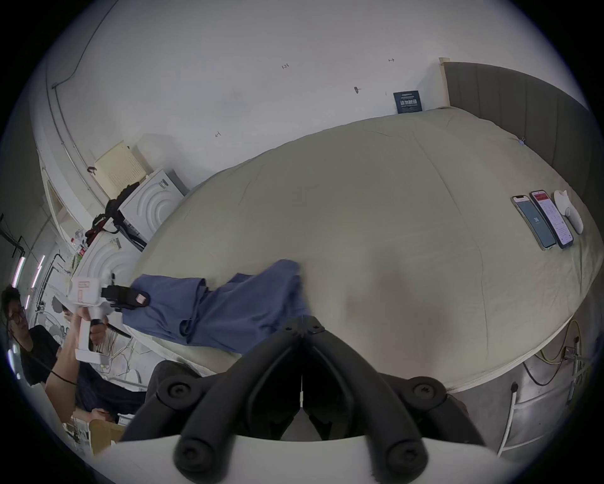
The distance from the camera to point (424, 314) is 187 millimetres.
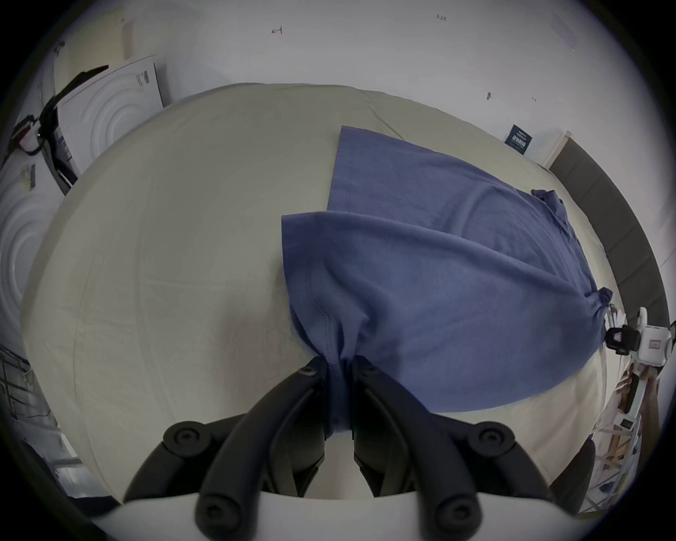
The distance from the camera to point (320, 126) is 268 millimetres.
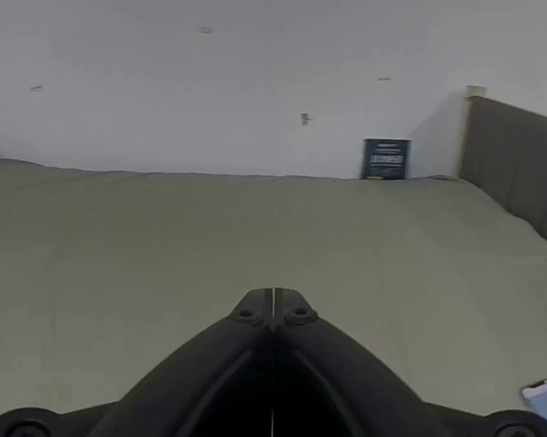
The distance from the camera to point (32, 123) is 1090 millimetres.
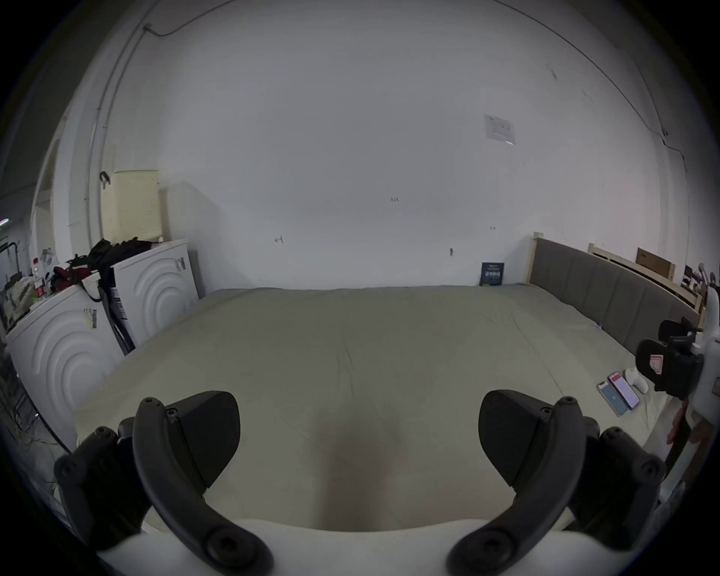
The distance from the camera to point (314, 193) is 1031 millimetres.
